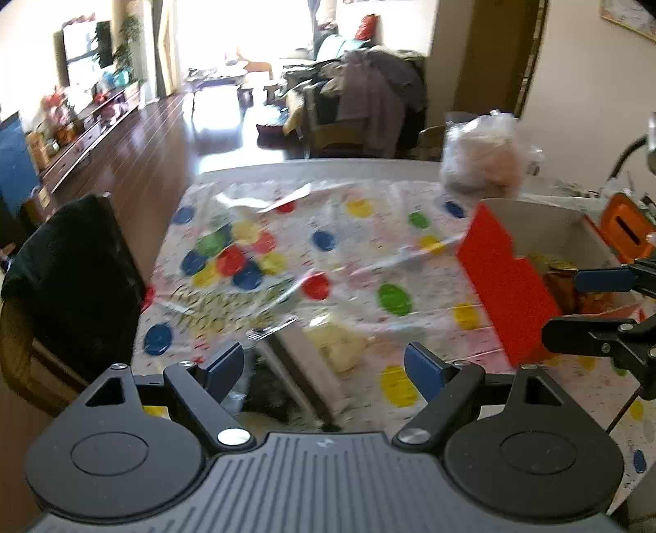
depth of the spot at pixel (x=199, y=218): 1.6 ft
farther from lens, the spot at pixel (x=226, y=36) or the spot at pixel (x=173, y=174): The spot at pixel (x=226, y=36)
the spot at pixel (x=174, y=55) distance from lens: 10.8 ft
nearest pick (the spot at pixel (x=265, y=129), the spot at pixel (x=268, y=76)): The spot at pixel (x=265, y=129)
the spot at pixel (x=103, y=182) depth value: 6.6 ft
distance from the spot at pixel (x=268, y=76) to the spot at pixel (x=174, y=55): 5.1 ft
